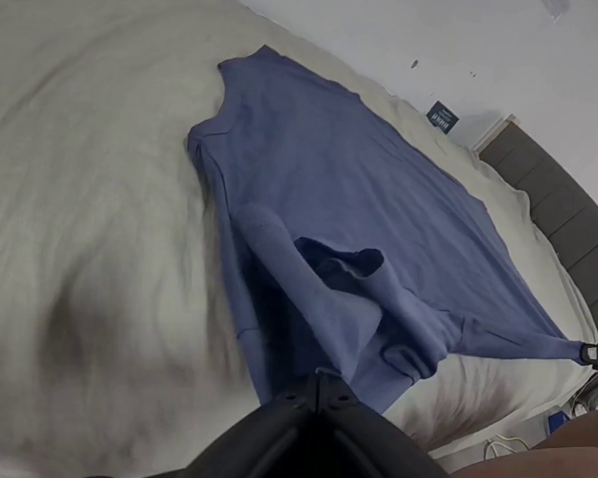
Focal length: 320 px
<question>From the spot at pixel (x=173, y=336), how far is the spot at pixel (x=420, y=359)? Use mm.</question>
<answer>Around 160 millimetres.</answer>
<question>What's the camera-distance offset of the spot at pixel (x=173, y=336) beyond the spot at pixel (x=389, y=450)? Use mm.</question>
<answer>Around 86 millimetres.</answer>
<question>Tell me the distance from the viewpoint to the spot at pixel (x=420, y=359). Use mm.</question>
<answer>Around 198 millimetres.</answer>
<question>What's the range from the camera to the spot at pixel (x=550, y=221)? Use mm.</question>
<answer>Around 974 millimetres.</answer>
